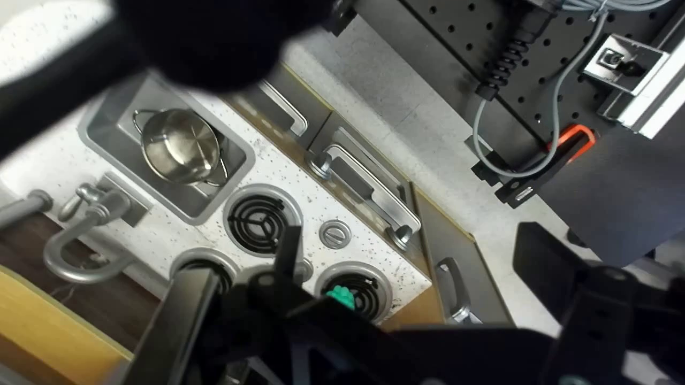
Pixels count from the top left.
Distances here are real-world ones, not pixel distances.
If I drew a straight line from the spot at (667, 209) to the spot at (610, 276), how long would it be? 43.8 centimeters
Determine the additional camera distance of the spot at (568, 164) over the spot at (610, 276). 32.6 centimeters
Can you tell how far the spot at (546, 184) is from the camera? 45.4 centimeters
